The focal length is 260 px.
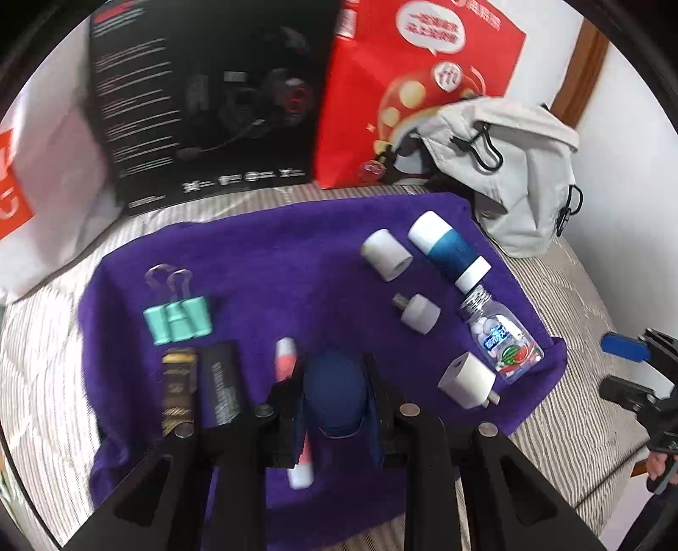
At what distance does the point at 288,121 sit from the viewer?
0.197m

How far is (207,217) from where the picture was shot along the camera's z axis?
221 mm

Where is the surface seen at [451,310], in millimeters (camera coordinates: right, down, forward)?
(96, 14, 202)

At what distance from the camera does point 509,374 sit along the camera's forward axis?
0.539ft

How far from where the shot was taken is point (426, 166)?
268 mm

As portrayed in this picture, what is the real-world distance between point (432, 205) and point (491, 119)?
0.347ft

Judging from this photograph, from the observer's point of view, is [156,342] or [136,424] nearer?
[136,424]

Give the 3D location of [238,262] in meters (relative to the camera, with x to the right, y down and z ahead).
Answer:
(-0.073, -0.024, 0.185)

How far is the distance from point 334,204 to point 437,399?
166mm

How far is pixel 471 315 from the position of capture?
0.182 m

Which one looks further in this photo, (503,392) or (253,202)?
(253,202)

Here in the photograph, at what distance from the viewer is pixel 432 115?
0.656 ft

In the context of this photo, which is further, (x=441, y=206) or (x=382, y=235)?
(x=441, y=206)

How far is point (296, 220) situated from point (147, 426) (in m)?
0.180

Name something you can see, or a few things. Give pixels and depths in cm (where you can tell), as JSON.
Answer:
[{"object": "purple towel", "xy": [297, 254], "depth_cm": 20.2}, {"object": "white charger", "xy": [466, 382], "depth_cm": 14.4}, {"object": "small white adapter", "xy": [420, 314], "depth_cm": 17.2}, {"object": "clear candy bottle", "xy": [504, 343]}, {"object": "white cylinder", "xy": [386, 254], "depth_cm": 19.1}, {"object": "teal binder clip", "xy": [176, 320], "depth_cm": 14.4}]

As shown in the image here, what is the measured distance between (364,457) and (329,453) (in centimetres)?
2.2

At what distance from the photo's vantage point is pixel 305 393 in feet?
0.314

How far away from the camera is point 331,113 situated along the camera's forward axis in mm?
198
